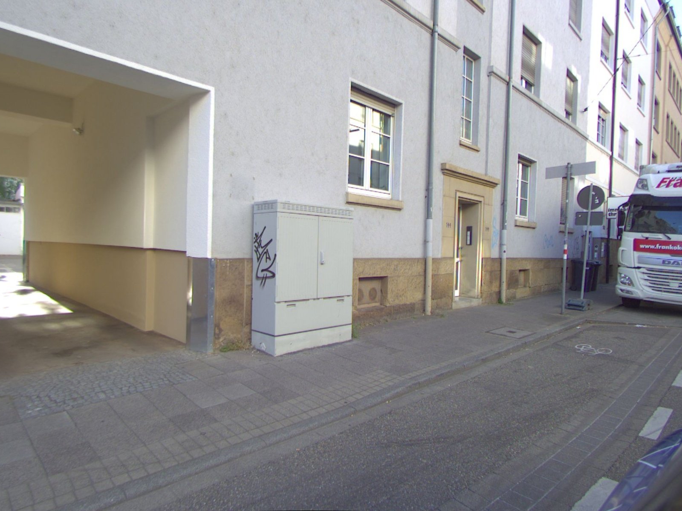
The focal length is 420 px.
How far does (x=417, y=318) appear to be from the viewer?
25.7 ft

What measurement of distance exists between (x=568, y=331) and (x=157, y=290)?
7.10 m

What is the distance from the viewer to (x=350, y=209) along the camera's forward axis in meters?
6.78

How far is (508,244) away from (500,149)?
90.6 inches

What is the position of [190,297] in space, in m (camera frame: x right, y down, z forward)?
(-1.88, 0.50, 5.17)

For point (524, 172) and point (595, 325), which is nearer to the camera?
point (595, 325)

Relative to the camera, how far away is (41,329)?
5743mm

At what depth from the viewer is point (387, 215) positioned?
754 cm

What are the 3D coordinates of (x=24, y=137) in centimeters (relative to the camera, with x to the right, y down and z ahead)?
(-925, -333, 1173)

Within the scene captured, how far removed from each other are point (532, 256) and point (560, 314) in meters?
3.64

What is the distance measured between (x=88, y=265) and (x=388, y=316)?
592 centimetres

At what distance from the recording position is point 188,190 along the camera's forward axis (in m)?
5.17

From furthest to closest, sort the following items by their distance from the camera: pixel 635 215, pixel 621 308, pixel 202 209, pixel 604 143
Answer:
pixel 604 143 > pixel 635 215 > pixel 621 308 > pixel 202 209

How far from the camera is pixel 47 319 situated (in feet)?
21.5

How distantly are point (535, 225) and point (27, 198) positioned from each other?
14.8 meters

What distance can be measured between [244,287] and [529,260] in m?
9.66

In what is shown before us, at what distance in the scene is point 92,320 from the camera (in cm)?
658

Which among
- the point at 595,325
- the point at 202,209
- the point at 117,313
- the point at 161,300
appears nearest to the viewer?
the point at 202,209

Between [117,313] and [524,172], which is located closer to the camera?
[117,313]

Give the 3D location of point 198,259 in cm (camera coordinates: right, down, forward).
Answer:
(-175, 5, 508)

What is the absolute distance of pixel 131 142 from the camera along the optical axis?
20.8ft

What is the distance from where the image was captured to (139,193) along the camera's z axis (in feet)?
20.1

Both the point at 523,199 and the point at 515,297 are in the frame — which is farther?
the point at 523,199
